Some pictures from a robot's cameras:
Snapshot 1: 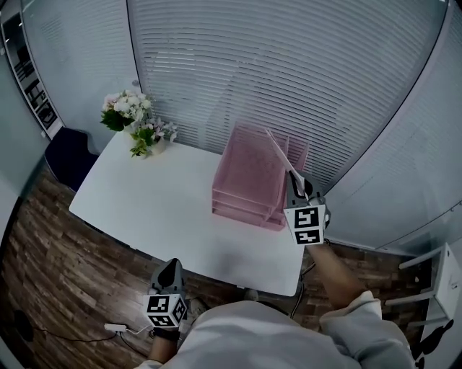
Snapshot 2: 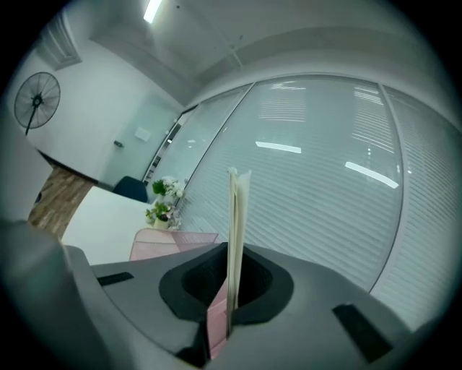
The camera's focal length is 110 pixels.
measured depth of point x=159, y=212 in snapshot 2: 62.6 centimeters.
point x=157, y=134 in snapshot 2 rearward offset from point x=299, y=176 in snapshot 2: 177.4 centimeters.
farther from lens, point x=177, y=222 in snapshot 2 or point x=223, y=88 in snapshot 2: Point x=223, y=88 in snapshot 2.
